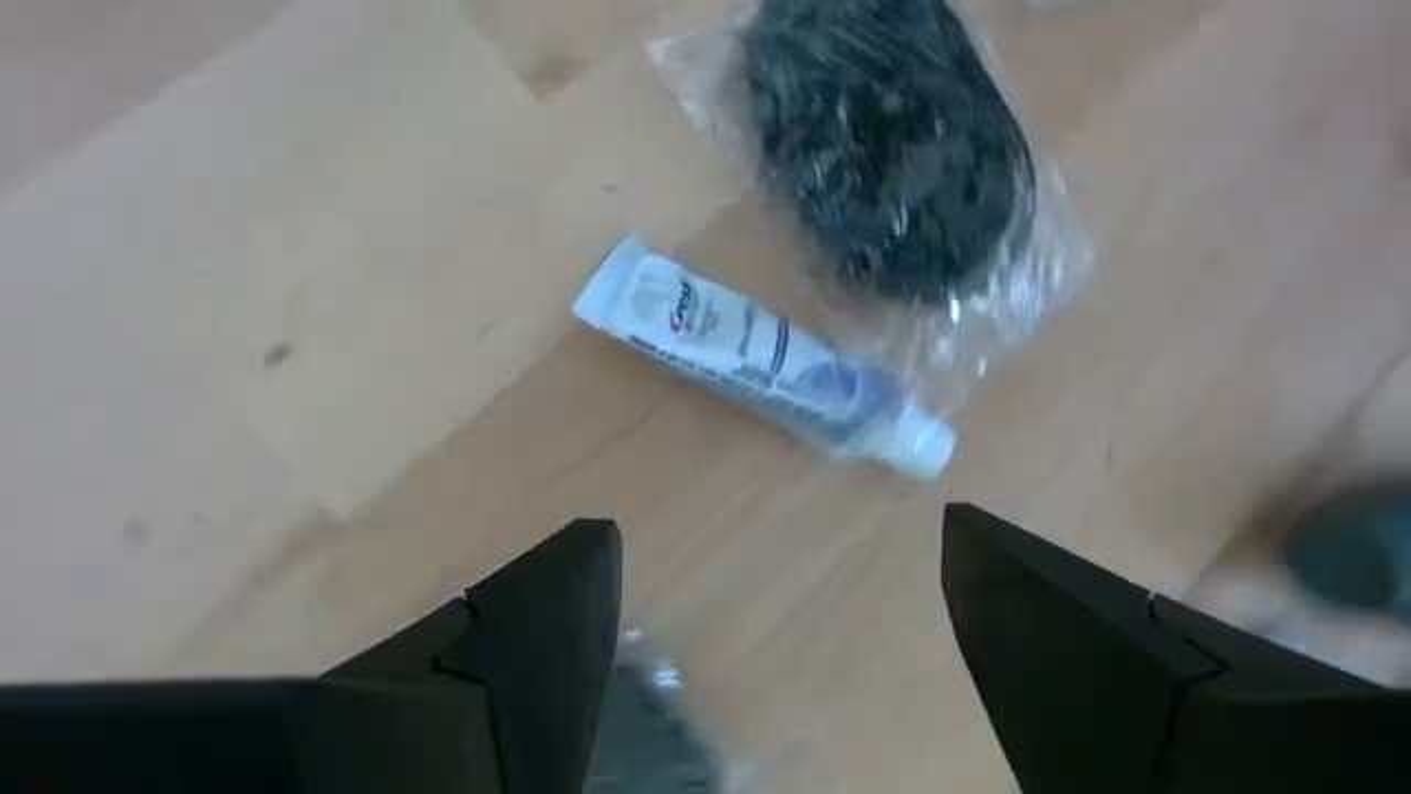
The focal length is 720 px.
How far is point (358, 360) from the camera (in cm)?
16.2
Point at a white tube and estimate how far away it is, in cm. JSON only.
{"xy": [761, 362], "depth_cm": 16.4}
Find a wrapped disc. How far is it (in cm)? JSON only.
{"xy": [891, 133], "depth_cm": 19.1}
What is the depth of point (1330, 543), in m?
0.21
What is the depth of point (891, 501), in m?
0.20
